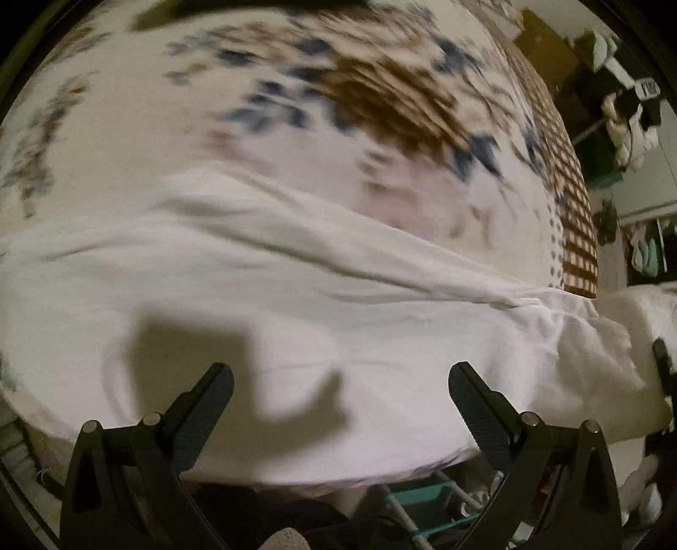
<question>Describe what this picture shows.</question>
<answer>A wrist or gripper camera with two black fingers looks over a bed with a flower-patterned cover and a white cloth spread across it, with cluttered floor and other items around the edges.</answer>
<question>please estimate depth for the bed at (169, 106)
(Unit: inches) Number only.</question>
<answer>5.1</answer>
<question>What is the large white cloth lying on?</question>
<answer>the floral bedspread</answer>
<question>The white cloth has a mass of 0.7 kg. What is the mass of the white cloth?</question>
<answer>The white cloth has a mass of 0.7 kg.</answer>
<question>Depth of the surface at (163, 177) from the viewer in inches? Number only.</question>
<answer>5.2</answer>
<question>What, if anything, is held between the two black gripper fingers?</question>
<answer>nothing that can be seen</answer>
